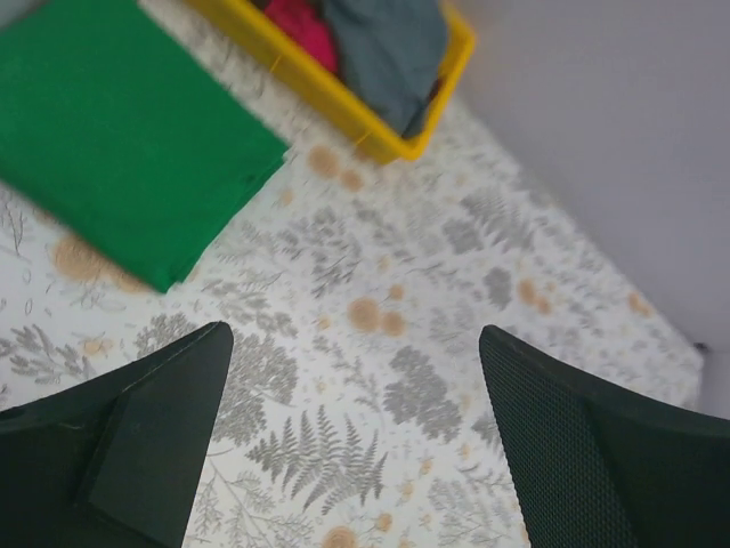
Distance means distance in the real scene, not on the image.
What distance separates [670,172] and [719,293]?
301 millimetres

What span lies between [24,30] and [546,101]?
24.10 inches

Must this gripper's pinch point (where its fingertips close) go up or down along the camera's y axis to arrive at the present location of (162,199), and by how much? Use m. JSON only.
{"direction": "up", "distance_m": 0.089}

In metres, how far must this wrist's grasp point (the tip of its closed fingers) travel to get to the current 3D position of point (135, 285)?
0.31

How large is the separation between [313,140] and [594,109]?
0.40 metres

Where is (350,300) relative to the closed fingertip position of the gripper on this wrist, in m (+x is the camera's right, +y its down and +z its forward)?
(-0.005, 0.007, 0.352)

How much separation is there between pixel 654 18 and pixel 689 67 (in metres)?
0.08

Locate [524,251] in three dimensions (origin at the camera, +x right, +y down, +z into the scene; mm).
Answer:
(252, -40, 671)

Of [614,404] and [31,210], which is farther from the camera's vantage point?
[31,210]

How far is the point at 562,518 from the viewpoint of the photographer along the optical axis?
0.287 feet

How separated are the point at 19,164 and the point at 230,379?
9.76 inches

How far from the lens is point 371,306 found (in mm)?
514

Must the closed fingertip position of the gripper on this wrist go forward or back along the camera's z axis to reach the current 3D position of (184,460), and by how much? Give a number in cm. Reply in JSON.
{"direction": "back", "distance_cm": 4.0}

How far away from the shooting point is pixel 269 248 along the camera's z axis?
464mm

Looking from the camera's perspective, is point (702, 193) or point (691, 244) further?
point (691, 244)

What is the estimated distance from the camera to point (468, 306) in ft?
1.94

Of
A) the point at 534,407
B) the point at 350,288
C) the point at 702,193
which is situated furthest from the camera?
the point at 702,193

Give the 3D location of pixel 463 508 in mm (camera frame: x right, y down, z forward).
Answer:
(128, 273, 527)

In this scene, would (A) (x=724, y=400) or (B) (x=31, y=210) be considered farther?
(A) (x=724, y=400)

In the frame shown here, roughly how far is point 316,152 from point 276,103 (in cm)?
6.9

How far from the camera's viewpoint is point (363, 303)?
1.671 ft

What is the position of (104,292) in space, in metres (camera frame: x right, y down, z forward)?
(-0.215, 0.013, 0.380)

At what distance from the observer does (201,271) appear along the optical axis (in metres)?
0.42

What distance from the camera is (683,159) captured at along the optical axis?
0.62 m

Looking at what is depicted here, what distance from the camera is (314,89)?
49.3 centimetres

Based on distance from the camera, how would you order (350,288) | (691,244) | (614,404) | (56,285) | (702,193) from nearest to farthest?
(614,404) < (56,285) < (350,288) < (702,193) < (691,244)

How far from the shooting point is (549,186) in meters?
0.74
